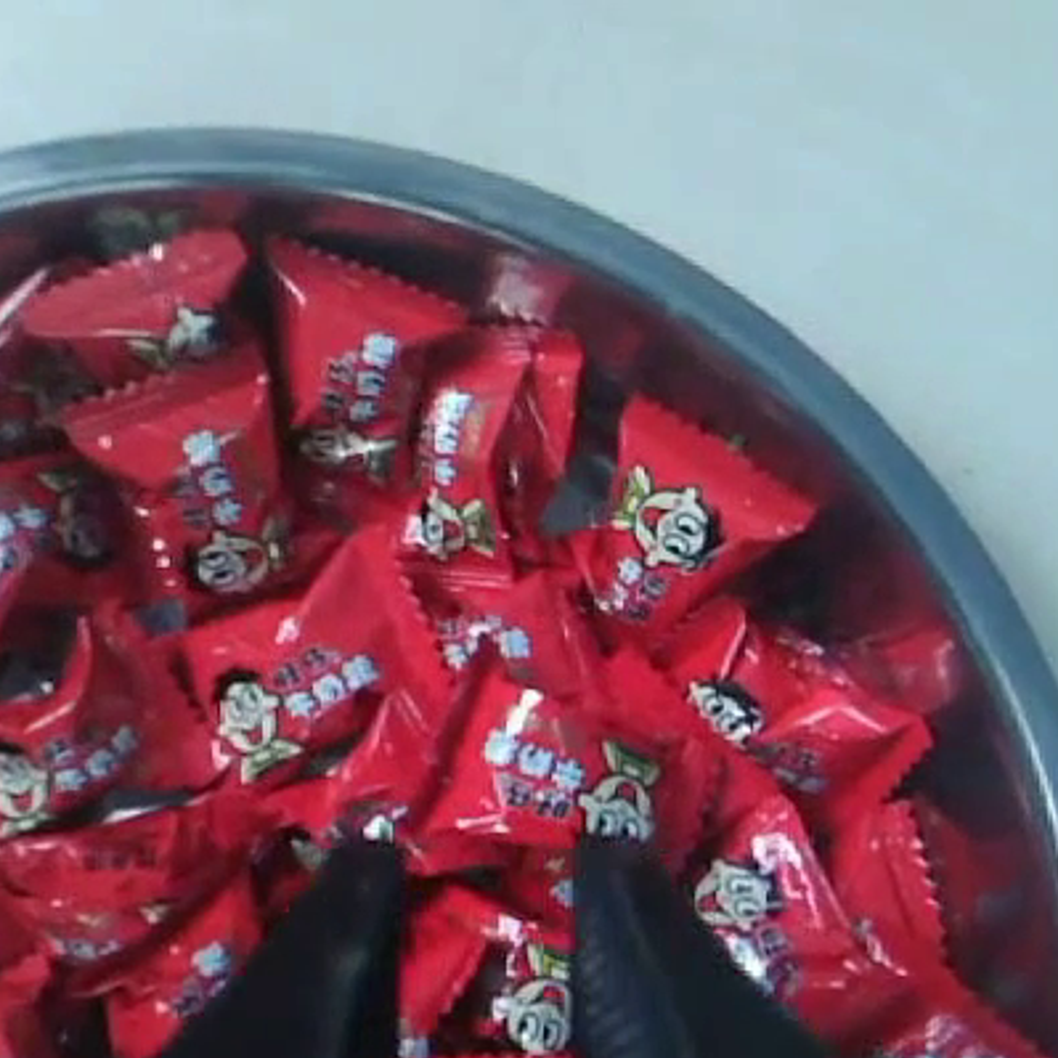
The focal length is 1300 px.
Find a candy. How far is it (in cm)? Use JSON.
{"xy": [698, 515], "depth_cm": 18.2}
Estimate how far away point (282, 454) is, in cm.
19.5
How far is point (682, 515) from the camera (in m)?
0.183
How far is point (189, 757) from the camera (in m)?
0.193
